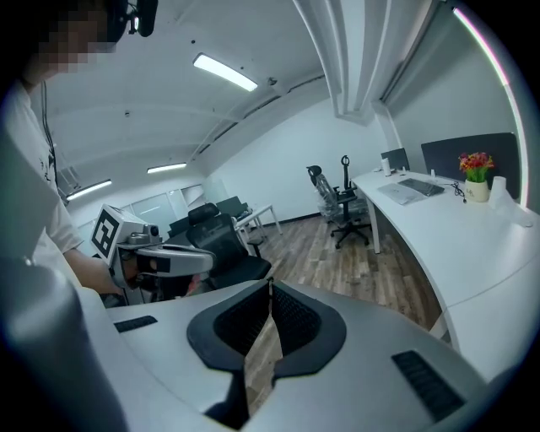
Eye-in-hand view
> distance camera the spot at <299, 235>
2.51m
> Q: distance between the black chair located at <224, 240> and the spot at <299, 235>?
1.61m
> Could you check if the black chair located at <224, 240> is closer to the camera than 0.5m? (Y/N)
N
